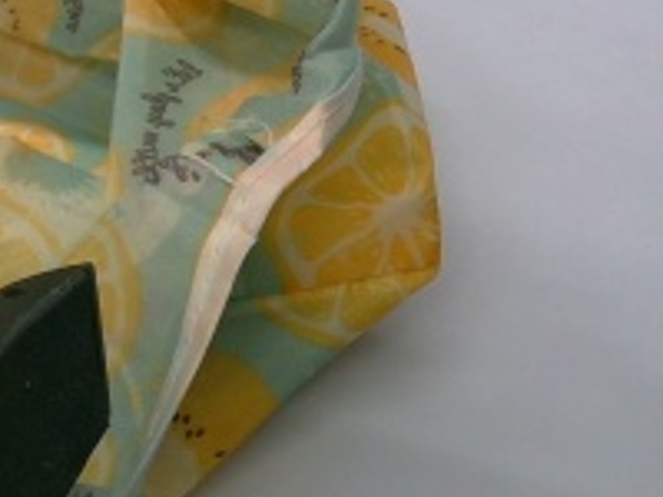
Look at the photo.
more distant of the surface at (147, 346) / the surface at (366, 134) - The surface at (366, 134)
the surface at (651, 77) distance from lens - 23.2 cm
the surface at (419, 217) depth - 14.7 cm
nearer the camera, the surface at (207, 386) or the surface at (21, 346) - The surface at (21, 346)
the surface at (416, 429) camera range - 15.3 cm
